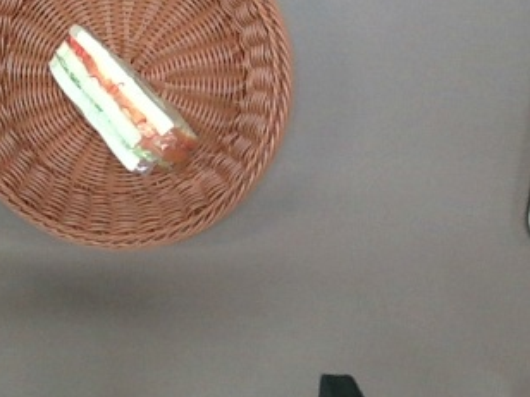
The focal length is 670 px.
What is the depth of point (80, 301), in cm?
66.4
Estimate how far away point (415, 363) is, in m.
0.676
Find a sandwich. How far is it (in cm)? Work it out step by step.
Position in the image: (123, 102)
Edges: (93, 128), (140, 81)
Apparent size = √((140 − 93)² + (128 − 81)²) = 66 px
Physical size ≈ 5.4 cm
Distance = focal length × physical size / apparent size = 670 × 5.4 / 66 = 54.8 cm
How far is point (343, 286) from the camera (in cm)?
65.9
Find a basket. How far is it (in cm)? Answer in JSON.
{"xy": [4, 121], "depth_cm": 60.6}
